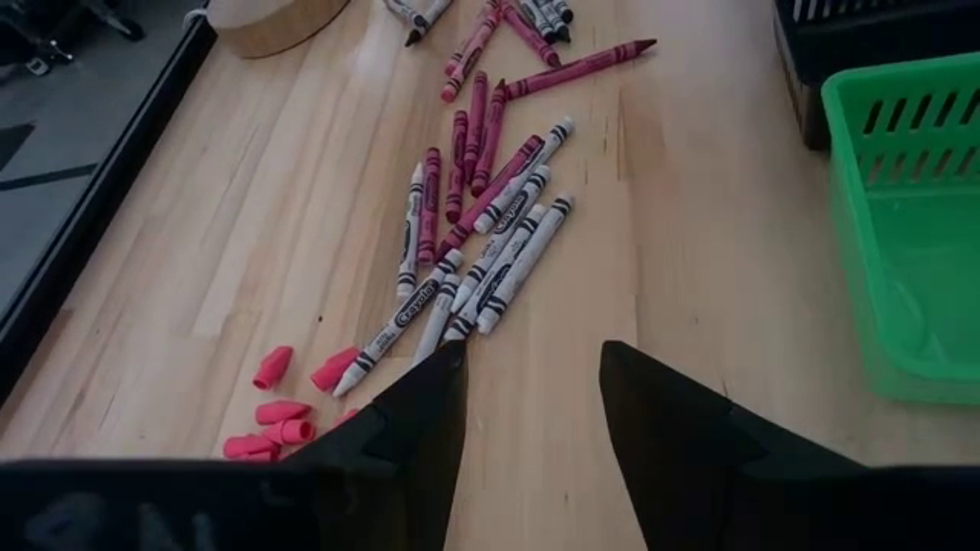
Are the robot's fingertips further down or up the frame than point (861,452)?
Up.
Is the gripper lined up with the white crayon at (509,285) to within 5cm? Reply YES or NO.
YES.
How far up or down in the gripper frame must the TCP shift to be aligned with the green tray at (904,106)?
5.4cm up.
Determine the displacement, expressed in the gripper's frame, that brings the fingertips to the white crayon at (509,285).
0.3cm left, 2.6cm down, 12.0cm forward.
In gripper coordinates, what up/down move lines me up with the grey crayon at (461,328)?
4.4cm down.
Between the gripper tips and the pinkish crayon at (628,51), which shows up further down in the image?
The gripper tips.
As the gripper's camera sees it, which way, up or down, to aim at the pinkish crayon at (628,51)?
Up.
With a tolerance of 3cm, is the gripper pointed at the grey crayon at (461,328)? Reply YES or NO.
NO.
